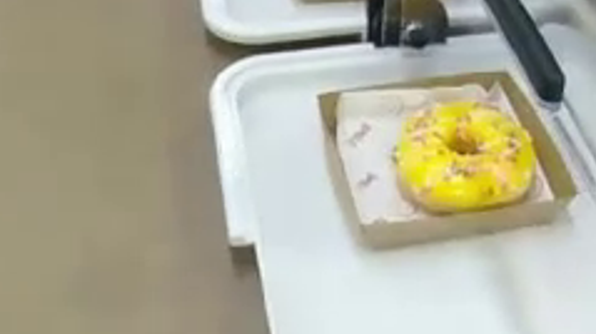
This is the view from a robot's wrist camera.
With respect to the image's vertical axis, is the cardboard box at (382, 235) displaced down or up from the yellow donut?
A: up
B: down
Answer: B
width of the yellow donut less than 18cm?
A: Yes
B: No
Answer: A
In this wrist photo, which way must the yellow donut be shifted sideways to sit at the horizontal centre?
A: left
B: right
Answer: A
